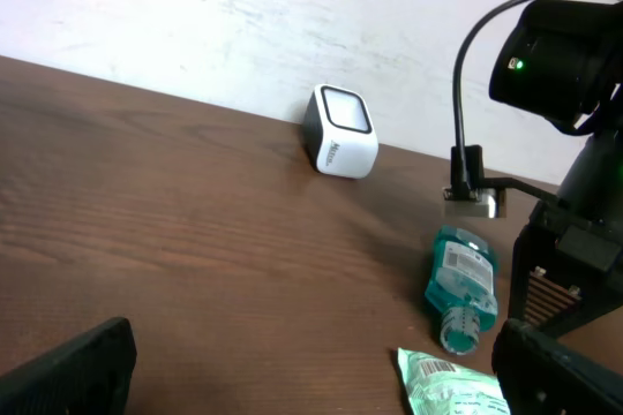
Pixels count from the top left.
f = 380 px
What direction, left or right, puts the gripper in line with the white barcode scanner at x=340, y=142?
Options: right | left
right
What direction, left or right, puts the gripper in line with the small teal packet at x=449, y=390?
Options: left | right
right
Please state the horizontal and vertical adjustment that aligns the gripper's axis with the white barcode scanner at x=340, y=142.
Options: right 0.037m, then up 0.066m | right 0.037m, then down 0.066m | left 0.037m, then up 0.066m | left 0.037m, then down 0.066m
right 0.037m, then down 0.066m
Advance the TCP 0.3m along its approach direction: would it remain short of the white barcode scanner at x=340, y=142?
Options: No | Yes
Yes
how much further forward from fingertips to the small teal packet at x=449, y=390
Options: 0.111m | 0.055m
0.111m
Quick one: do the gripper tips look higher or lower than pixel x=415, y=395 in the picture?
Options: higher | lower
higher
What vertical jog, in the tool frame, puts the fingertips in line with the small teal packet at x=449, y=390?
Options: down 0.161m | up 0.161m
down 0.161m
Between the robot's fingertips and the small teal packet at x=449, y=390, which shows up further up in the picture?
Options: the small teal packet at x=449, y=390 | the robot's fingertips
the robot's fingertips
